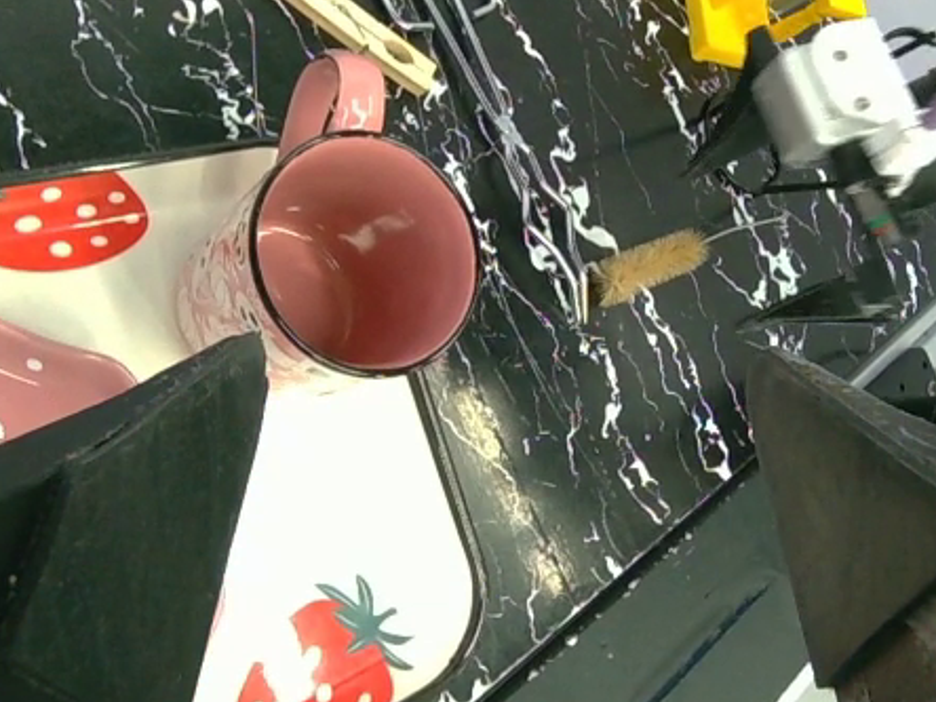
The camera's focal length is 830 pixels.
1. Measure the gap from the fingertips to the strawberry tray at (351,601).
Approximately 26.8cm.
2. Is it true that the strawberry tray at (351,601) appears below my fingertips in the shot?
Yes.
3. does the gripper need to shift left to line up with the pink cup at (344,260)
Yes.
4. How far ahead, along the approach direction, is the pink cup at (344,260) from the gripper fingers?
Approximately 15.9cm.
